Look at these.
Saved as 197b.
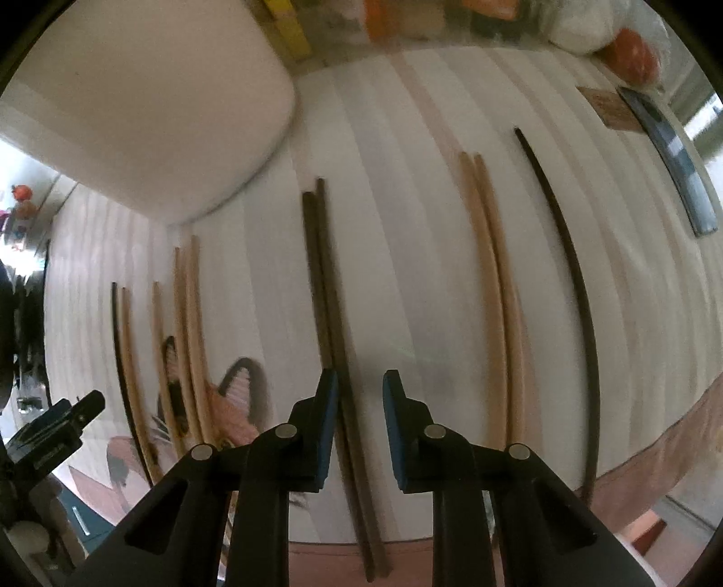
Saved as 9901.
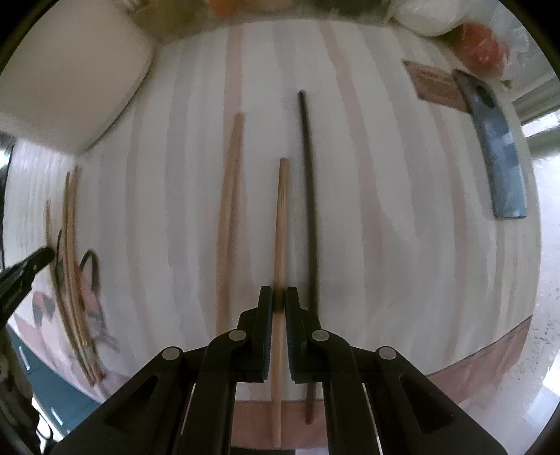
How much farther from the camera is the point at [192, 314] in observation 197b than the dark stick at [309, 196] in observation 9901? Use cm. 2.7
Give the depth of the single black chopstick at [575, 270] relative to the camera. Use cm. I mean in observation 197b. 10.6
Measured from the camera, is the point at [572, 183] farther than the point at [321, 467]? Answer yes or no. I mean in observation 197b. yes
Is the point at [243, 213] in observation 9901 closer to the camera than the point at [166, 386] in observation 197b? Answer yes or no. yes
